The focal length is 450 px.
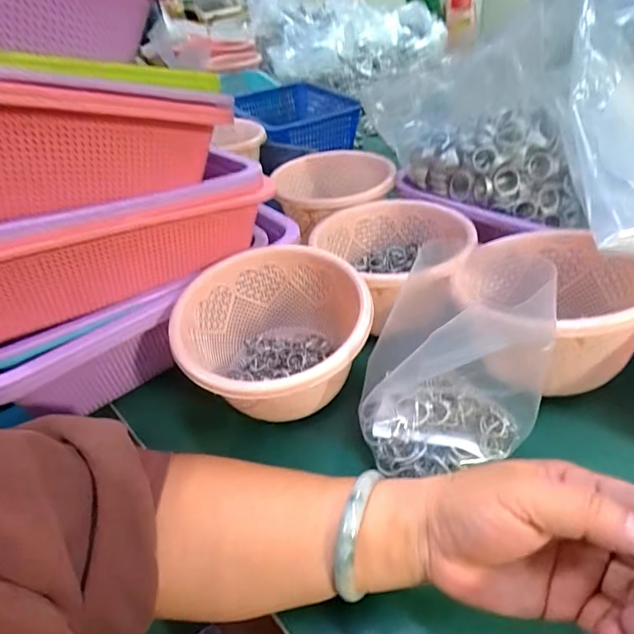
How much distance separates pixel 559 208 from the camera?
1.529 feet

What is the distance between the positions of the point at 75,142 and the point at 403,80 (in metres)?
1.031

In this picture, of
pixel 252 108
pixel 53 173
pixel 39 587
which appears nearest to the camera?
pixel 39 587

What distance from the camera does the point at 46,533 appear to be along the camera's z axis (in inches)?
7.59

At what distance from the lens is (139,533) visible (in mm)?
230

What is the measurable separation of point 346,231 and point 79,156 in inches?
10.32

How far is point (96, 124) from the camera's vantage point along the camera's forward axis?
28.4 cm

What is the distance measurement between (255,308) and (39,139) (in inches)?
7.99

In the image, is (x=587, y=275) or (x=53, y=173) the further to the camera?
(x=587, y=275)

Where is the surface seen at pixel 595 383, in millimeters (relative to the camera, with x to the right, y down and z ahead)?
(209, 50, 325)

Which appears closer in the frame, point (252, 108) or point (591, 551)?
point (591, 551)

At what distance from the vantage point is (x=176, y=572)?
234 mm

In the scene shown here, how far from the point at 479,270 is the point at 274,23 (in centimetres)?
112.3

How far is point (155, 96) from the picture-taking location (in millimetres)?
294

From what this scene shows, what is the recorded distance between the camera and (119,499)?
0.750 feet

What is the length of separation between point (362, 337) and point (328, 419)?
90 millimetres

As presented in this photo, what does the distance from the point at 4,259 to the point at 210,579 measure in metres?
0.229

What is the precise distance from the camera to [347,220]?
476 millimetres

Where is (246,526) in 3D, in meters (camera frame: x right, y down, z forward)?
(-0.038, 0.114, 0.234)

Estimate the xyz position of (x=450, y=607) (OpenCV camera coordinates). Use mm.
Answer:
(77, 168, 243)

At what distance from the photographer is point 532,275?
40.6cm

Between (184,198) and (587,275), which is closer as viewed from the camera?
(184,198)

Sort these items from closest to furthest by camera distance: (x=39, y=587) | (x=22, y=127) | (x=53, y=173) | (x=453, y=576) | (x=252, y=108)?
(x=39, y=587)
(x=453, y=576)
(x=22, y=127)
(x=53, y=173)
(x=252, y=108)
